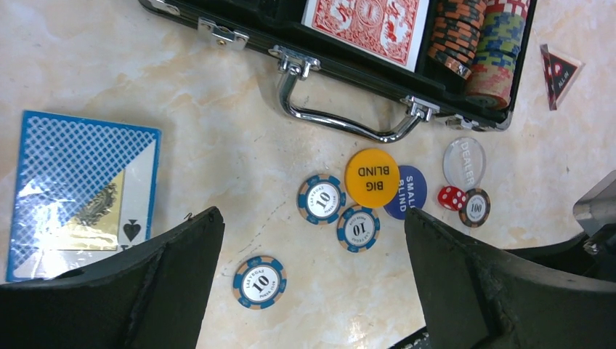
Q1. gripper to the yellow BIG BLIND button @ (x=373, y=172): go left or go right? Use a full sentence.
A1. Relative to my fingers, the yellow BIG BLIND button @ (x=373, y=172) is on my right.

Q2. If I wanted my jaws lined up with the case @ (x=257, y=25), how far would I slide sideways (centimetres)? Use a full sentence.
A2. Laterally, the case @ (x=257, y=25) lies away from the gripper tips by 3.3 cm left.

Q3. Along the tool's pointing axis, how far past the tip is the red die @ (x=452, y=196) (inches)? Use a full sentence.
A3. Looking down the gripper's axis, the fingertips are behind the red die @ (x=452, y=196) by 3.3 in.

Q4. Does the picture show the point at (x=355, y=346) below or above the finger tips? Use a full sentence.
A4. The point at (x=355, y=346) appears below the finger tips in the picture.

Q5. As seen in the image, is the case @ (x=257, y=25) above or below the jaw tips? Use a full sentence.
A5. In the image, the case @ (x=257, y=25) is above the jaw tips.

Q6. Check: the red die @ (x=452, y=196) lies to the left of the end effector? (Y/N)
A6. N

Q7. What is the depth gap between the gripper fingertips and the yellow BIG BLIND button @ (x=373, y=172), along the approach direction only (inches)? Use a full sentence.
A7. The forward offset of the yellow BIG BLIND button @ (x=373, y=172) from the gripper's fingertips along the tool axis is 3.4 in.

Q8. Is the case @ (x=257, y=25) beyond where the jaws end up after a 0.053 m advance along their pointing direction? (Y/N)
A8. Y

